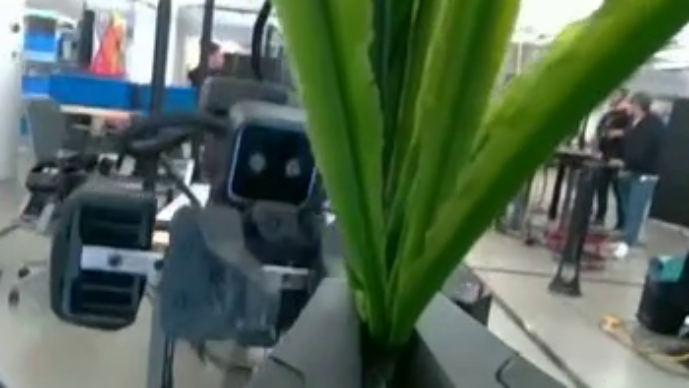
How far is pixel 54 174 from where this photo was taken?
171.2 cm

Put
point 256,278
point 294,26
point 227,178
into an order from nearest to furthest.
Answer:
point 294,26, point 256,278, point 227,178

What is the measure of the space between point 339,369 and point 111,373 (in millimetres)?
2787

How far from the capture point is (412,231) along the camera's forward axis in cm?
8.6

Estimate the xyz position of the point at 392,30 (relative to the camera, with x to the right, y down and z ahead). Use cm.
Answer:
(0.6, -2.2, 8.6)

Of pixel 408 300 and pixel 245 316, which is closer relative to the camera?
pixel 408 300

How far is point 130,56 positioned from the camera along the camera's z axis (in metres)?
4.46

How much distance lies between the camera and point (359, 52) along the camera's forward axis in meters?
0.08

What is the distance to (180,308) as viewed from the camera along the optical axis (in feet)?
0.89

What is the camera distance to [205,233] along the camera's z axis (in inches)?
10.71

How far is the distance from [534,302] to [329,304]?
4.54m

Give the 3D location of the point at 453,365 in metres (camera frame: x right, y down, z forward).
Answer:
(0.012, 0.020, 0.074)

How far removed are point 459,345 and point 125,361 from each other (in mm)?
2878

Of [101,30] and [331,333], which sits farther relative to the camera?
[101,30]

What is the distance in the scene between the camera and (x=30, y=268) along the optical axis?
3580 millimetres

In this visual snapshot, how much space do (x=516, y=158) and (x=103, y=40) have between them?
15.637 feet

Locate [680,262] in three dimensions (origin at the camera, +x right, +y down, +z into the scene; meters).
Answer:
(1.946, 0.404, 3.849)

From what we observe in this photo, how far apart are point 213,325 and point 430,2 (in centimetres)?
20.6

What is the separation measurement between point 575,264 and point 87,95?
360.8 cm

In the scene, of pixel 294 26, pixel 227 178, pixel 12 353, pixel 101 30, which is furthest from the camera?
pixel 101 30

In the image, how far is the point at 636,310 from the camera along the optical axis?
4457 millimetres

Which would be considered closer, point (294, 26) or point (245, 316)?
point (294, 26)

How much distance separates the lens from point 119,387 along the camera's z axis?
2.48 metres
